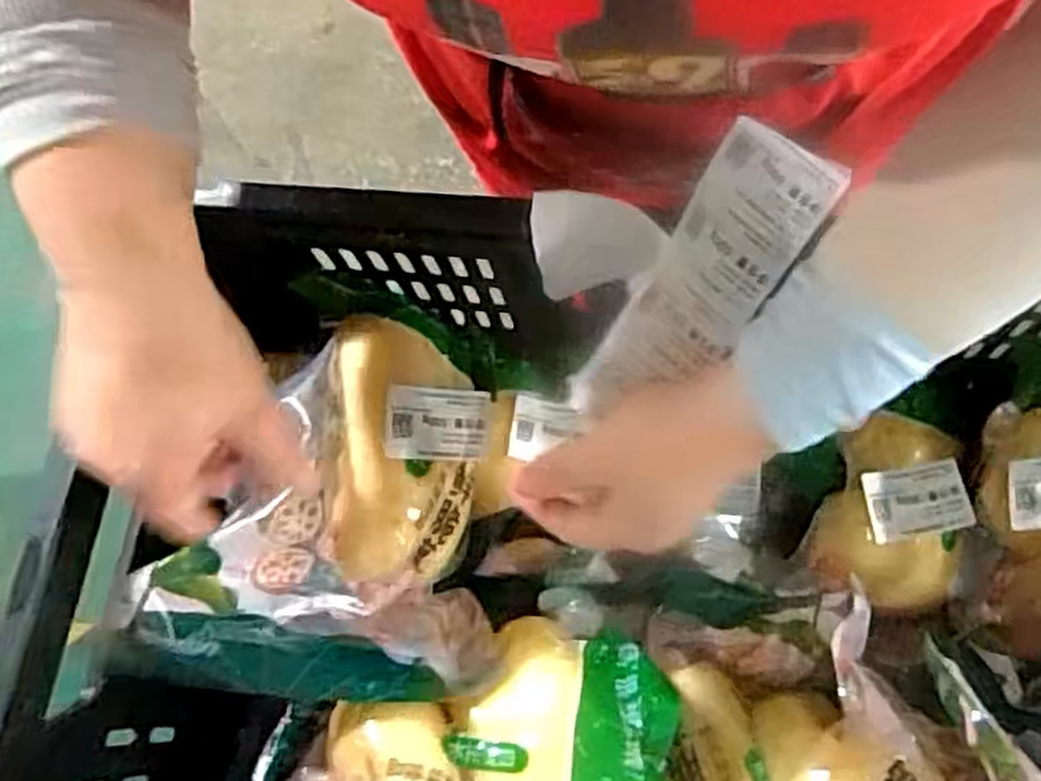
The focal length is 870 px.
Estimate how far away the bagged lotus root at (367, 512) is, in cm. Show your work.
Opposite edges: (355, 317), (355, 701)
Actual size ~ 20.6 cm
Size in the image = 701 - 317 = 384 px
Depth = focal length * actual size / size in the image = 870 * 20.6 / 384 = 46.7 cm
